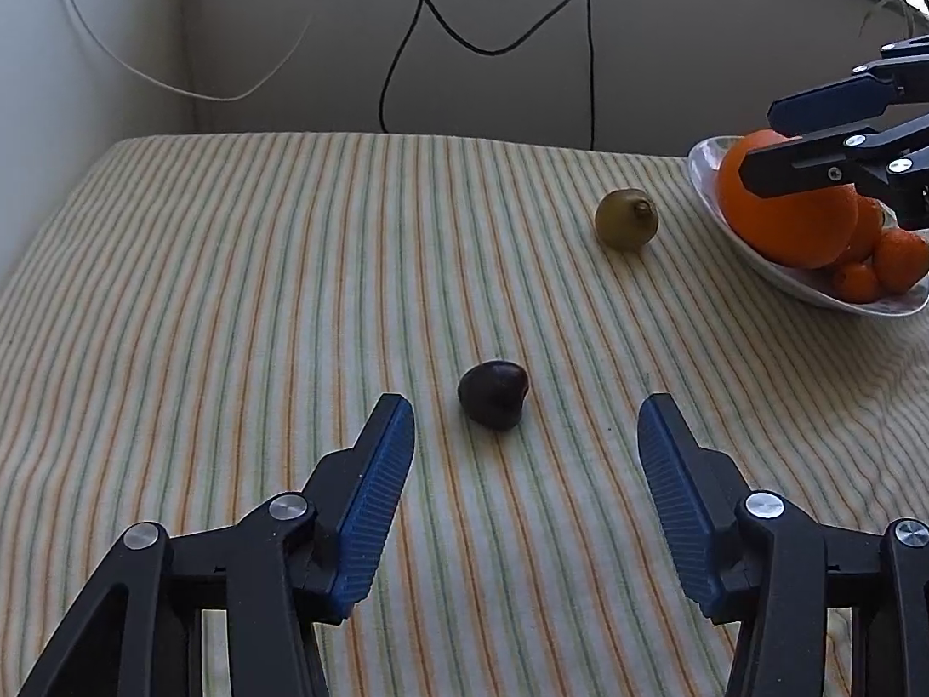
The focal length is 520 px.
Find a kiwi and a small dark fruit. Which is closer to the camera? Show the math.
Kiwi: pixel (624, 221), depth ~ 25.8 cm
Small dark fruit: pixel (492, 394), depth ~ 17.6 cm
Compare the depths: 17.6 < 25.8
Answer: small dark fruit
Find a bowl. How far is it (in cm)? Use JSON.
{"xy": [704, 159], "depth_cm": 31.5}
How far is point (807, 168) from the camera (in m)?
0.15
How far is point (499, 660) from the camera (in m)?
0.12
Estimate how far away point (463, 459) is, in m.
0.17
